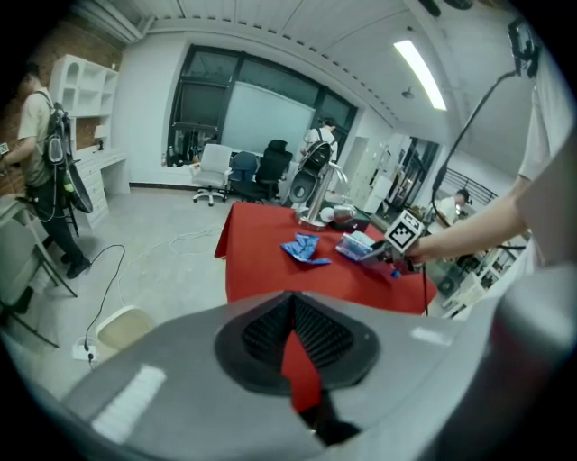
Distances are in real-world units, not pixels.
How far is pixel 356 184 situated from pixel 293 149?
1611 mm

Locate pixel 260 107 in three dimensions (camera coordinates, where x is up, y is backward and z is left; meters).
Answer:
(2.178, -1.964, 0.522)

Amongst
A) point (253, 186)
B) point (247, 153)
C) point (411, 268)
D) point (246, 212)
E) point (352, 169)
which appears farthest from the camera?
point (352, 169)

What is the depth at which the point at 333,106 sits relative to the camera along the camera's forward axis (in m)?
2.363

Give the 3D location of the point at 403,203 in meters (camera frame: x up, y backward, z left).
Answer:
(0.949, -4.482, -4.591)

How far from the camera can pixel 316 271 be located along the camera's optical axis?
1.107 feet

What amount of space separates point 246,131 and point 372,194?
323.9 cm

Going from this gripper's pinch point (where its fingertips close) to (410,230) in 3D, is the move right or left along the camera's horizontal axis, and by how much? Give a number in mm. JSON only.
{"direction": "right", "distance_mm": 277}

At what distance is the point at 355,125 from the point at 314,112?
106.4cm

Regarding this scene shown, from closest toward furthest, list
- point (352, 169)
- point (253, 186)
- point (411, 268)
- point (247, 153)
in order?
point (411, 268) → point (253, 186) → point (247, 153) → point (352, 169)

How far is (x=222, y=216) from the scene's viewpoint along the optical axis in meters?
1.753

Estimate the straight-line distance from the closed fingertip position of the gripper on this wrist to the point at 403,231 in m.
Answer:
0.313

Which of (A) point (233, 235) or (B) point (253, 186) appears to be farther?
(B) point (253, 186)

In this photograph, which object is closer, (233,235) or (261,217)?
(233,235)

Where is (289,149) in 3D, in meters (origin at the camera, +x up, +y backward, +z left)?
(1.612, -2.595, -0.018)

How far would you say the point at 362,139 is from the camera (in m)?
2.444

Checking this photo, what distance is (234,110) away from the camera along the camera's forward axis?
184.6 centimetres

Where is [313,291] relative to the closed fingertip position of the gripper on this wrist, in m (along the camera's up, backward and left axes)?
(-0.088, -0.171, -0.046)

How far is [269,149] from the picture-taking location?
5.954 ft

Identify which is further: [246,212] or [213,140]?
[213,140]

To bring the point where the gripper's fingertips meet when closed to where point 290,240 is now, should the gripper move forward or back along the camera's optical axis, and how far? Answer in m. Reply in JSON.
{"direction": "forward", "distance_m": 0.308}

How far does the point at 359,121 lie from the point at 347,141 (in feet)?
1.877

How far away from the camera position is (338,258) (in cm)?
41.0

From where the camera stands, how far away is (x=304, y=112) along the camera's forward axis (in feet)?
7.452

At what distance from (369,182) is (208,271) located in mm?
3594

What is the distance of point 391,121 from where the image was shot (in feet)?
8.141

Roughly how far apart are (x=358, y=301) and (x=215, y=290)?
1.018 metres
